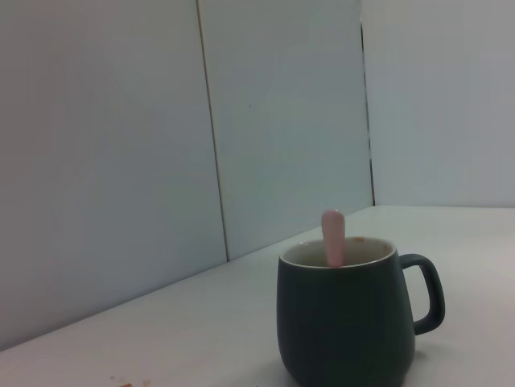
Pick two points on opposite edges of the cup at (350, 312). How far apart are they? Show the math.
Real span: about 12.1 cm
Endpoints: (277, 312), (443, 312)
Span in the image = 443 - 277 = 166 px
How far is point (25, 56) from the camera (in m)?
0.462
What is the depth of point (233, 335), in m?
0.428
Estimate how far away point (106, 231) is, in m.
0.530
